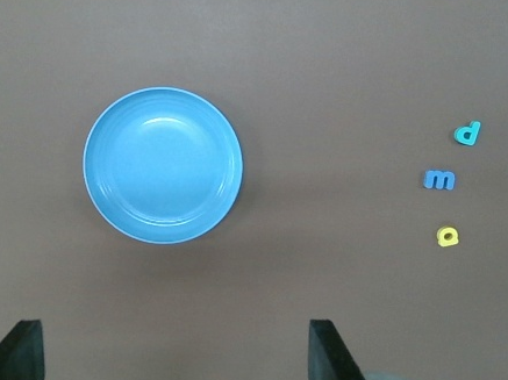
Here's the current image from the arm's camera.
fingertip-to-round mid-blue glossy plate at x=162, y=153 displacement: Left 2 inches, up 1 inch, forward 16 inches.
